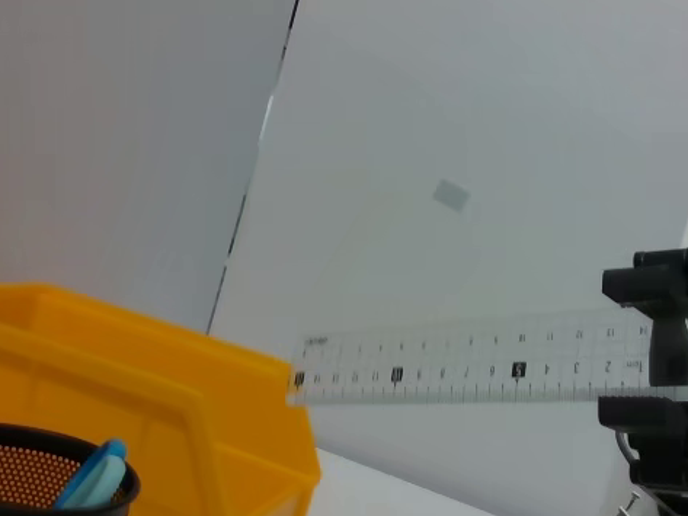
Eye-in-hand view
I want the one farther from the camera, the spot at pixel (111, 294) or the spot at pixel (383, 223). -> the spot at pixel (383, 223)
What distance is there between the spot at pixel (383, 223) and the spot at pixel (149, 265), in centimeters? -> 22.5 centimeters
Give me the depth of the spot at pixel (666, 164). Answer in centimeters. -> 78.3 centimeters
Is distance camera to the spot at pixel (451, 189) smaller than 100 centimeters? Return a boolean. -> true
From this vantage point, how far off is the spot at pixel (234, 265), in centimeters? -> 88.5 centimeters
